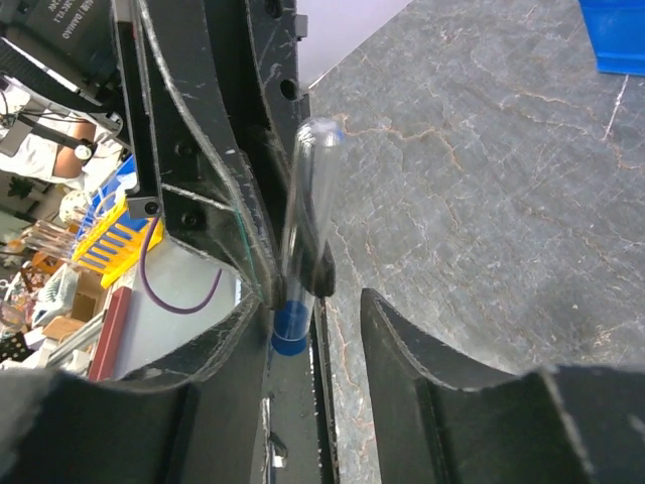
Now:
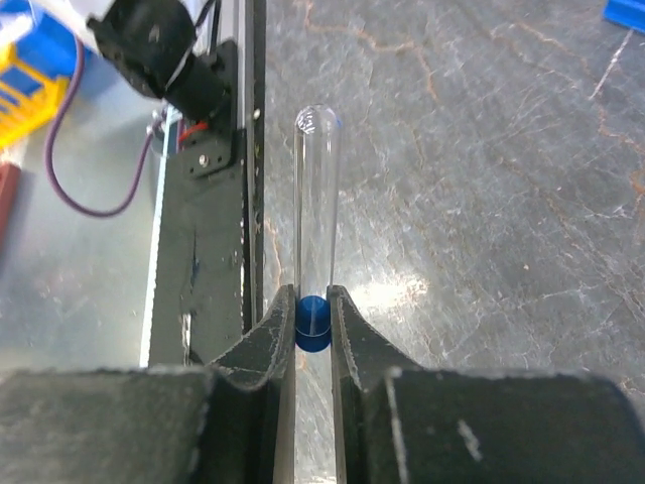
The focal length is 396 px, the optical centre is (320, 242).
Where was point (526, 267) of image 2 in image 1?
[575, 307]
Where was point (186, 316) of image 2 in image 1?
[266, 399]
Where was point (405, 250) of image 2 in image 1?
[454, 309]
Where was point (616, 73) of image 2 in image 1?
[622, 113]
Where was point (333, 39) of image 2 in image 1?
[367, 139]
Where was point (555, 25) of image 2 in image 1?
[556, 86]
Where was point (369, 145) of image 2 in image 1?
[408, 220]
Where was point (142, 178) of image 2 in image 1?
[222, 281]
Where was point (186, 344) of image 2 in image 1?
[267, 426]
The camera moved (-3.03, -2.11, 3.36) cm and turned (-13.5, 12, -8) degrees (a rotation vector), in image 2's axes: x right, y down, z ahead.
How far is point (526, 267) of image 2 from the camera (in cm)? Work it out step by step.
Match in image 1: (575, 307)
Lens distortion: small
Corrected for the turn = (575, 307) rotated by (13.5, -12, 8) degrees = (463, 237)
Parallax in x = 463 - 526 = -63 px
Pixels from centre = 463 - 320 = 143 px
Depth = (focal length · move right - pixels from centre · move ahead) / parallax = (396 · (-3.03) - 143 · 3.36) / (-63) = (-1199.88 - 480.48) / (-63) = -1680.36 / (-63) = 26.7 cm
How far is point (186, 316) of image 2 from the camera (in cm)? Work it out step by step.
Match in image 1: (266, 399)
Lens distortion: small
Corrected for the turn = (266, 399) rotated by (13.5, -12, 8) degrees = (168, 290)
Parallax in y = 290 - 316 = -26 px
Pixels from centre = 290 - 242 = 48 px
Depth = (focal length · move down - pixels from centre · move ahead) / parallax = (396 · (-2.11) - 48 · 3.36) / (-26) = (-835.56 - 161.28) / (-26) = -996.84 / (-26) = 38.3 cm
